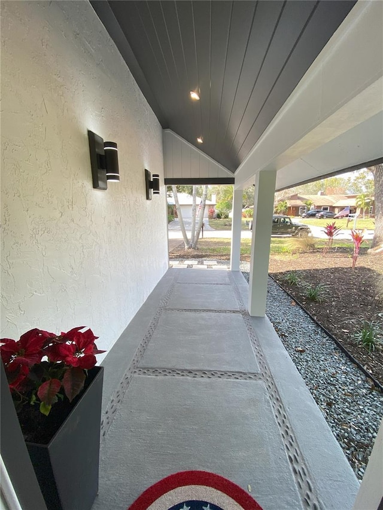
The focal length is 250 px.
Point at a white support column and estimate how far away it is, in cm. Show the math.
Pixel: (261, 241)
Endpoints: (256, 316), (266, 171)
Apparent size = sqrt((266 - 256)^2 + (316 - 171)^2) = 145 px
Physical size: about 238.0 cm
Distance from the camera = focal length * physical size / apparent size = 250 * 238.0 / 145 = 410.3 cm
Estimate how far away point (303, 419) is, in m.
2.574
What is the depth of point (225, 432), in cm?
245.8
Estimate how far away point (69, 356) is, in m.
1.766
